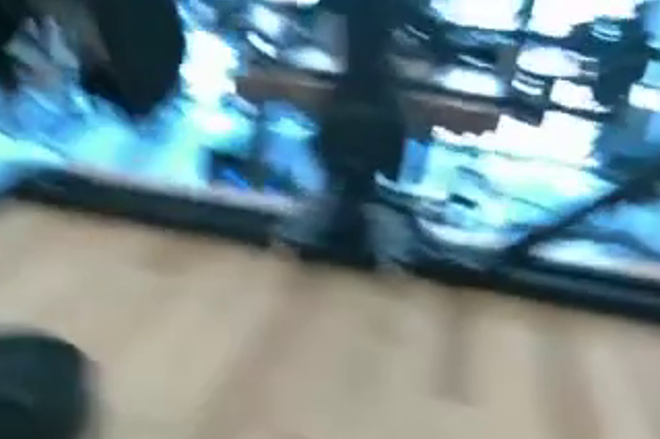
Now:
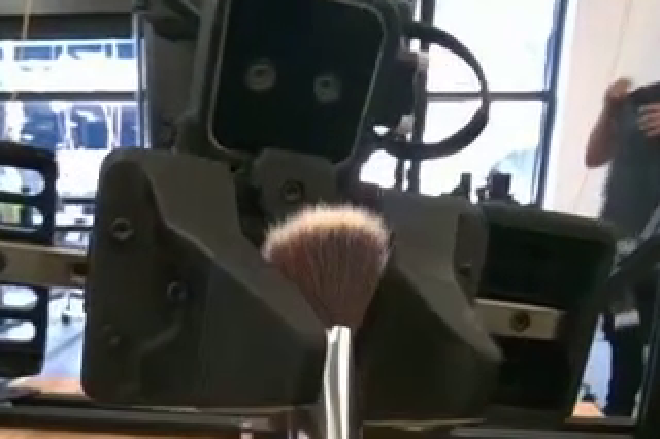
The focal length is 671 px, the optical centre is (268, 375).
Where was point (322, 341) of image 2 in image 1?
moved
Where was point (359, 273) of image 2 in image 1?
moved
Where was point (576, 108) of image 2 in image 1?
out of view
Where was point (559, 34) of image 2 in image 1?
out of view
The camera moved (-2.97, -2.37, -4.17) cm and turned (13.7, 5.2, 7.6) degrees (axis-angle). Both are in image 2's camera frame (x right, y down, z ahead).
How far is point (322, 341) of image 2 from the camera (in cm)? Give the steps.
Same point in image 1: it moved, so can't triangulate
Depth ~ 11.5 cm
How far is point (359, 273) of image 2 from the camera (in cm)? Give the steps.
Same point in image 1: it moved, so can't triangulate
Depth ~ 12.9 cm
